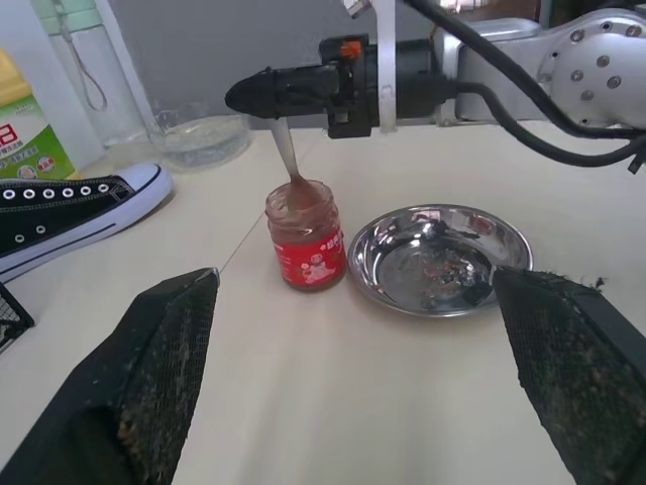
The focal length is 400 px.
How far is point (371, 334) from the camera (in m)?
0.301
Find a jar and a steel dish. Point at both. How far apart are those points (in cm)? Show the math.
Jar: pixel (306, 234), depth ≈ 32.2 cm
Steel dish: pixel (440, 258), depth ≈ 34.7 cm
Offset in the image plane ≈ 11.7 cm
Depth offset = 34.7 - 32.2 = 2.5 cm
Total distance = √(offset in the image plane² + depth offset²) = √(11.7² + 2.5²) = 12.0 cm
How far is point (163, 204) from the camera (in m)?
0.551
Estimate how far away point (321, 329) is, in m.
0.315
